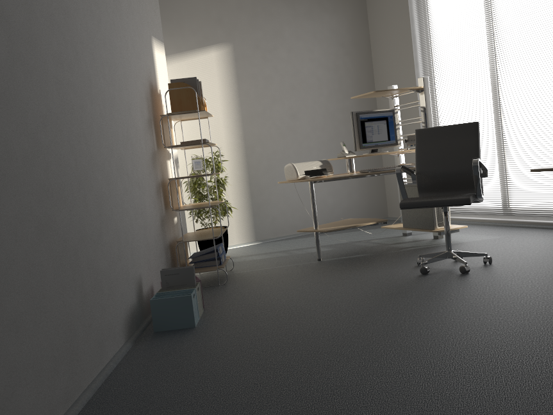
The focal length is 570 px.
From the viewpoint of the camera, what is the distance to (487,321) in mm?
2822

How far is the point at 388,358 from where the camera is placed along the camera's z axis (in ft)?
8.15

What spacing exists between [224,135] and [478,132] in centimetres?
310

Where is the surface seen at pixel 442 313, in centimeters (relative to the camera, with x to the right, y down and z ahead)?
(90, 57, 305)

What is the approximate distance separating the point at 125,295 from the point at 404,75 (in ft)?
15.9

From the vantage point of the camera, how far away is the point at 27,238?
2.09 metres

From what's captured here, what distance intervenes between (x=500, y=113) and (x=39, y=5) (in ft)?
15.8

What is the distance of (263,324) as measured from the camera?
3260 mm

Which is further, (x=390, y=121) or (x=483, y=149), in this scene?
(x=483, y=149)

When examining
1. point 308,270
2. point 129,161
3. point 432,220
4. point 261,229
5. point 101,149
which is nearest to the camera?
point 101,149

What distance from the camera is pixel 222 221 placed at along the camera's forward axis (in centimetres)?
648

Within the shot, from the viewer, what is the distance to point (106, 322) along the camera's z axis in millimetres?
2855

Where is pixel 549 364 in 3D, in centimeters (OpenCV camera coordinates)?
(107, 62, 221)

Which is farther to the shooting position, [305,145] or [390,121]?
[305,145]

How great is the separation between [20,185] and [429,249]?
3.71 m

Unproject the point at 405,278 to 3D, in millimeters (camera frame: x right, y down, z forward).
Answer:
(904, 498, 3973)

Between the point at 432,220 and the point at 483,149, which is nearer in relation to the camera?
the point at 432,220

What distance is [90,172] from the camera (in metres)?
2.86

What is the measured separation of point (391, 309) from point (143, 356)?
138 cm

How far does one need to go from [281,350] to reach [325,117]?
4.70 m

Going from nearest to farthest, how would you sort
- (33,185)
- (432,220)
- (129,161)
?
(33,185), (129,161), (432,220)

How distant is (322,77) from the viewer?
277 inches

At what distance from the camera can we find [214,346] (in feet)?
9.73
